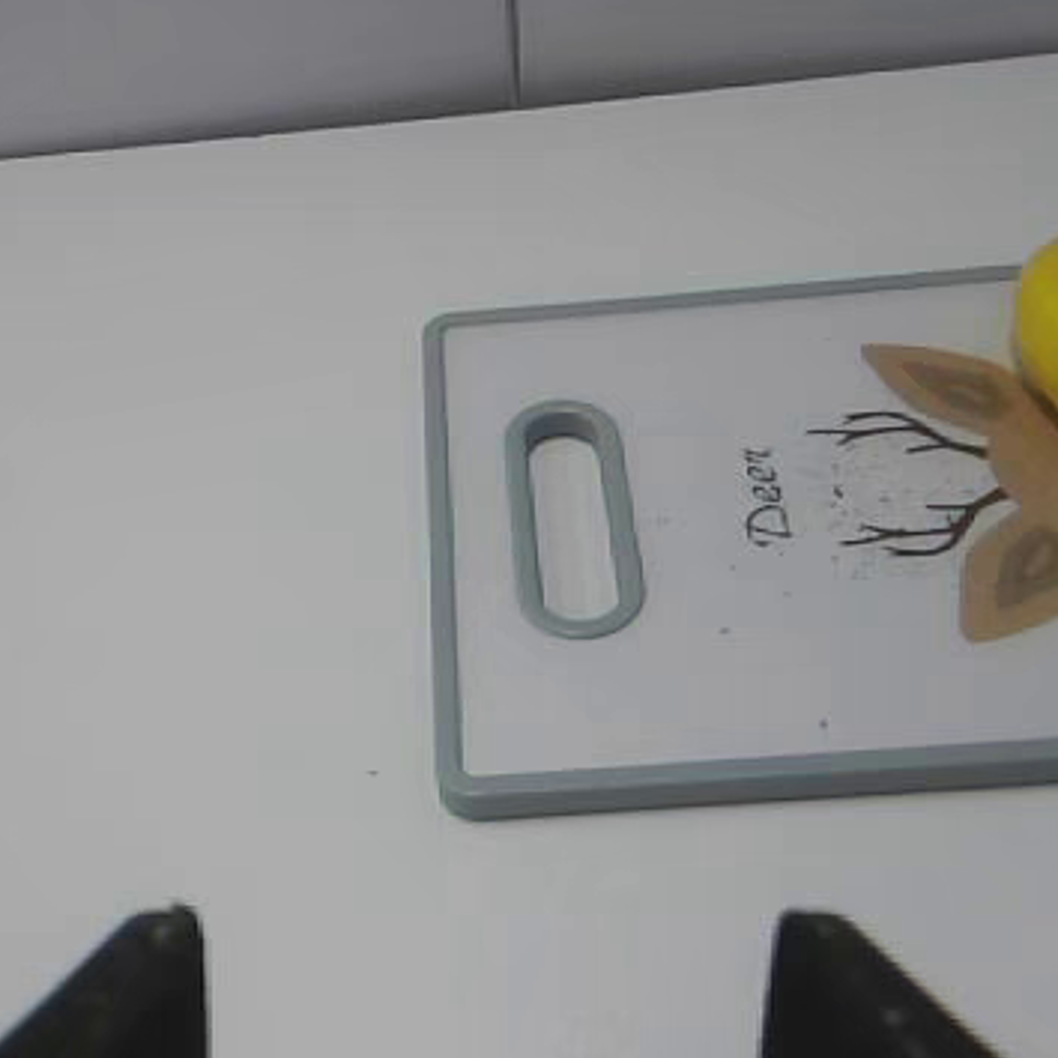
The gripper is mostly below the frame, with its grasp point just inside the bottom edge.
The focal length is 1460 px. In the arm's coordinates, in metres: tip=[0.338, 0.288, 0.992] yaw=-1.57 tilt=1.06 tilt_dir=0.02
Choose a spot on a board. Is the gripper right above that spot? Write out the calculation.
Board: pixel (688, 781)
Spot straight below the gripper: below the image
Error right in the image ~ 0.055 m
Error up in the image ~ 0.183 m
Image right, in the arm's axes = (cos(yaw), sin(yaw)) = (cos(-1.57), sin(-1.57)) = (0.001, -1.000)
Image up, in the arm's axes = (-sin(yaw), cos(yaw)) = (1.000, 0.001)
Move = error right * image right + error up * image up = 0.055 * (0.001, -1.000) + 0.183 * (1.000, 0.001) = (0.183, -0.055) m
Goal = tip + move = (0.338, 0.288) + (0.183, -0.055) = (0.521, 0.233) m
Length of the move = sqrt(0.183**2 + (-0.055)**2) = 0.191 m
Lined up (within 0.02 m)? 0.191 >= 0.02, so no
